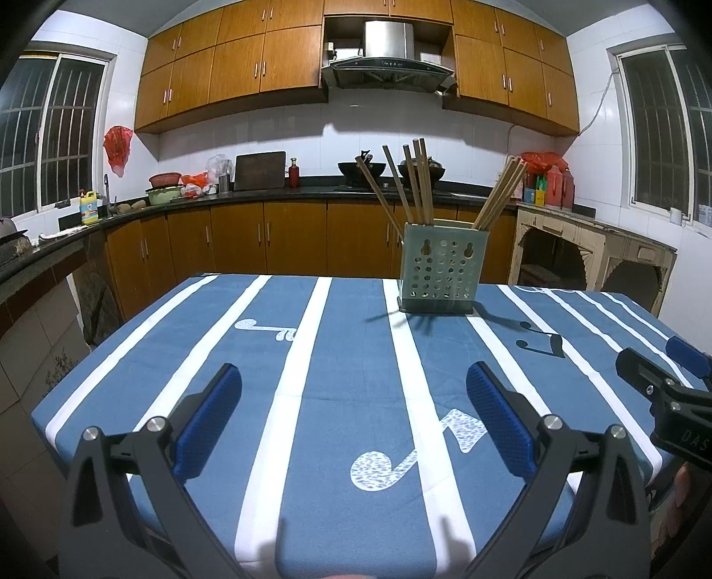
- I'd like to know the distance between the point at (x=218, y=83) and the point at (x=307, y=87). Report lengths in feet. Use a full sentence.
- The straight-line distance between the point at (x=218, y=83) and the point at (x=307, y=87) is 2.2 feet.
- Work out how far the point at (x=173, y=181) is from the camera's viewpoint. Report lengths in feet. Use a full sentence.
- The range from the camera to the point at (x=173, y=181) is 5.8 feet.
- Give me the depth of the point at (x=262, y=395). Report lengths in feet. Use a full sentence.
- The point at (x=262, y=395) is at a depth of 0.8 feet.
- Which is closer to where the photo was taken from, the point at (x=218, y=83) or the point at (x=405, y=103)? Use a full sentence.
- Comparing how far the point at (x=218, y=83) and the point at (x=405, y=103) are from the camera, the nearer is the point at (x=218, y=83).
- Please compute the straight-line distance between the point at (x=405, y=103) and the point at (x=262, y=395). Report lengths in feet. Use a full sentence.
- The distance of the point at (x=405, y=103) from the point at (x=262, y=395) is about 7.2 feet.
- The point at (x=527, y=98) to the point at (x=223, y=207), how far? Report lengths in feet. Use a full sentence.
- The distance of the point at (x=527, y=98) from the point at (x=223, y=207) is about 7.4 feet.
